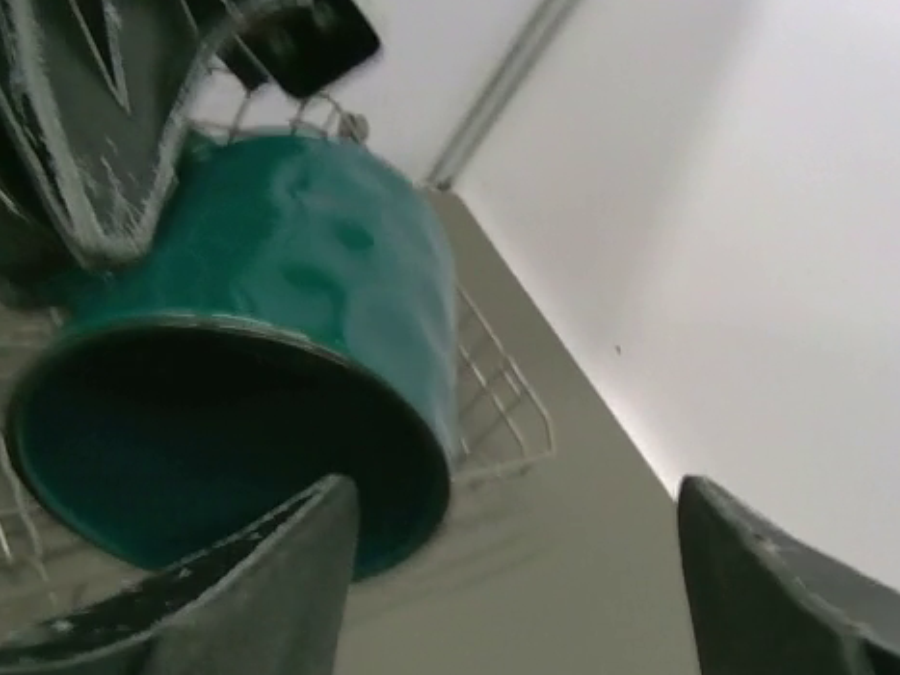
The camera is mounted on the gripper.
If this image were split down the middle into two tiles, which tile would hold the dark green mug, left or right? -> Left.
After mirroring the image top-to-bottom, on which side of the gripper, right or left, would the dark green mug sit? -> Left.
